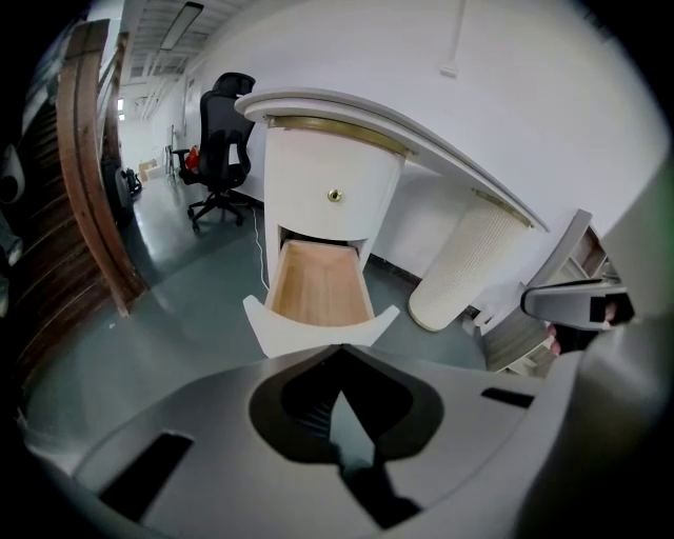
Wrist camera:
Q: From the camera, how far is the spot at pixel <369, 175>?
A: 29.3 centimeters.
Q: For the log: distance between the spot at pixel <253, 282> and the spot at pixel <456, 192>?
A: Best guess: 119.7 centimeters.
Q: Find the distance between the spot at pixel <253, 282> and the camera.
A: I'd say 81.4 centimeters.
